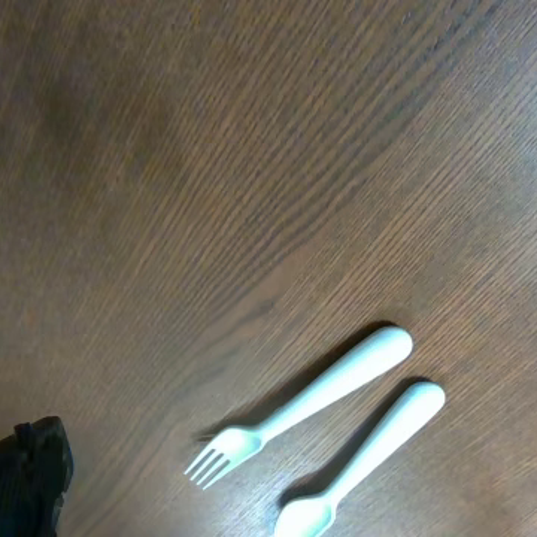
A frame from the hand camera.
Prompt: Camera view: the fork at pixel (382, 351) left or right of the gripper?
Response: right

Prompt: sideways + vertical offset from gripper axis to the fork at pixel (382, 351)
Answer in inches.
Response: right: 1.6 inches and down: 2.8 inches

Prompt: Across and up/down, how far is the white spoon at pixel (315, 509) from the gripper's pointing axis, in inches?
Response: right: 0.3 inches and down: 7.6 inches

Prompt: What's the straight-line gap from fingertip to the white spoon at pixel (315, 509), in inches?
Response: 9.5 inches

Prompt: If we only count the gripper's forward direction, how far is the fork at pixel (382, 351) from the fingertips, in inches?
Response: 5.3 inches

